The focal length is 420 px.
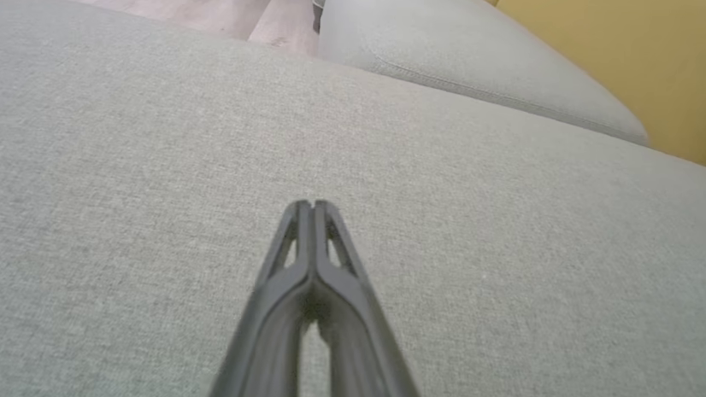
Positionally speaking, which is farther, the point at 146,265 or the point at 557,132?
the point at 557,132

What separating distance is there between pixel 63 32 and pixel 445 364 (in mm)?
373

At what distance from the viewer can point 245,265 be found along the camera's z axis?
18.8 cm

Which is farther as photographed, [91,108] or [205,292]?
[91,108]

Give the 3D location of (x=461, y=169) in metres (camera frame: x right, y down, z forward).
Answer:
(0.077, -0.021, 0.309)

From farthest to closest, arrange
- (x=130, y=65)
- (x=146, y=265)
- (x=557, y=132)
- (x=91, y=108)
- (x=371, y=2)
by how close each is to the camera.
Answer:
(x=371, y=2)
(x=557, y=132)
(x=130, y=65)
(x=91, y=108)
(x=146, y=265)

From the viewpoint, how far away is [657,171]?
0.448 metres

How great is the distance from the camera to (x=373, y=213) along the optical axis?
0.792 ft

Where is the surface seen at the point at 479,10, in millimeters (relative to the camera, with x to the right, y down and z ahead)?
(327, -492, 1100)

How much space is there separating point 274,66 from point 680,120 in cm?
75.8

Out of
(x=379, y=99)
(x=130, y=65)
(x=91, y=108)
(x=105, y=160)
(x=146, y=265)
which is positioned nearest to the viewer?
(x=146, y=265)

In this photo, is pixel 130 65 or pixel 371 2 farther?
pixel 371 2

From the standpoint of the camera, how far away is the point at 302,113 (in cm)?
30.5

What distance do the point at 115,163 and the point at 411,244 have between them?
16.4 cm

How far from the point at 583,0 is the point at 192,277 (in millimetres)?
1273

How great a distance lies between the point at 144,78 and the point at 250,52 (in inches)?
5.27

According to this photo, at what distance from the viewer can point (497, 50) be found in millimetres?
777

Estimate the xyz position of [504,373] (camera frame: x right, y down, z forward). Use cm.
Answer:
(6.6, 7.7, 19.3)

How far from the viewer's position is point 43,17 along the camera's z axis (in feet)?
1.092

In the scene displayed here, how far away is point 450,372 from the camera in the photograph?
0.185m

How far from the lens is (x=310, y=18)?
1968mm

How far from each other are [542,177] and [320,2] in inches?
65.15

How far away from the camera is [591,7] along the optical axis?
3.513ft
